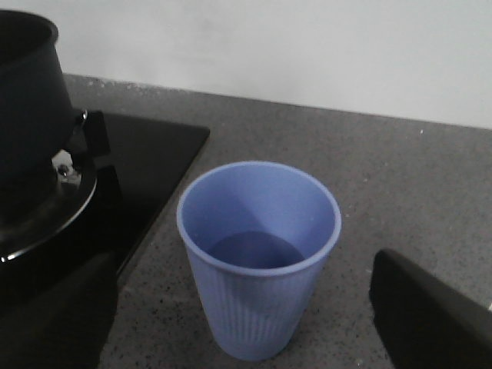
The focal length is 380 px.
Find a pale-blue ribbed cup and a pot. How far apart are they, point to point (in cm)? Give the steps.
Pale-blue ribbed cup: pixel (257, 261), depth ≈ 24.8 cm
Pot: pixel (28, 101), depth ≈ 25.0 cm
Offset in the image plane ≈ 18.4 cm
Depth offset = 25.0 - 24.8 = 0.2 cm
Straight-line distance = √(offset in the image plane² + depth offset²) = √(18.4² + 0.2²) = 18.4 cm
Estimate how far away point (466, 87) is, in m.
0.453
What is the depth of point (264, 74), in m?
0.490
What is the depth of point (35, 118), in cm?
25.9
